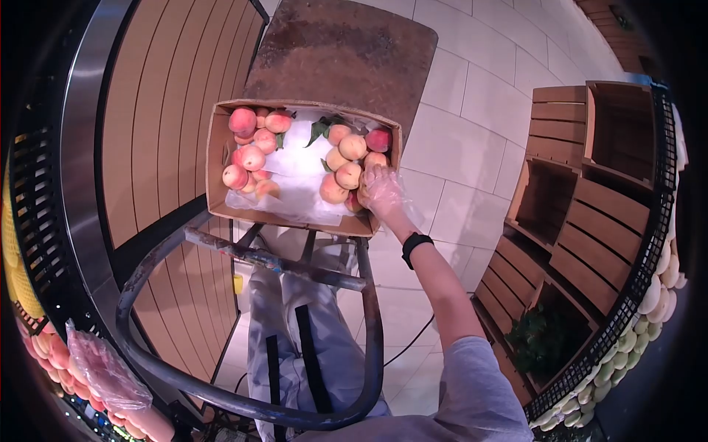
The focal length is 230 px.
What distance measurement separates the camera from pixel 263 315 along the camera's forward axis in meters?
0.585

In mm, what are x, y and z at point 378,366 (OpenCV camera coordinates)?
(50, 238, 317)

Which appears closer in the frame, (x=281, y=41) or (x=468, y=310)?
(x=468, y=310)

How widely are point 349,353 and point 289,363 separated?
14.3cm

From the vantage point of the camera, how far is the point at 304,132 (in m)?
0.593

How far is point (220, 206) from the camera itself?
55.6 centimetres

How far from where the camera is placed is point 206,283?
29.17 inches

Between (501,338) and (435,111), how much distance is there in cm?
118.7

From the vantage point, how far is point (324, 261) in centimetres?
68.5

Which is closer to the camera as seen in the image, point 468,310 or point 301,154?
point 468,310

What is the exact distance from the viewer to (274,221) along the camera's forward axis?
57.0 centimetres

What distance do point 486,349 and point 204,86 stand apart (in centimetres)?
83.9

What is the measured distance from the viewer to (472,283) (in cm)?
123.1

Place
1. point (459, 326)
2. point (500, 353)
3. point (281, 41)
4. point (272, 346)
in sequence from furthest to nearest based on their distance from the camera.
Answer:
point (500, 353), point (281, 41), point (272, 346), point (459, 326)

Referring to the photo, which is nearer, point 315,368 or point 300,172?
point 315,368

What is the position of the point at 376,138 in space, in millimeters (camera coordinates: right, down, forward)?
(71, -209, 540)

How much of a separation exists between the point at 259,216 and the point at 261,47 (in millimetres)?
572

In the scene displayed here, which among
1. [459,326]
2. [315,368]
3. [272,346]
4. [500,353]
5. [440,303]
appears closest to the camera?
[459,326]

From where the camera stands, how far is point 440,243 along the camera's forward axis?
3.592ft

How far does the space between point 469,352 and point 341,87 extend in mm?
727

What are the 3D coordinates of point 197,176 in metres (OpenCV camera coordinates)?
(-0.457, -0.140, 0.569)

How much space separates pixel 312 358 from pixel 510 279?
1052 millimetres

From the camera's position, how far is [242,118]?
19.53 inches
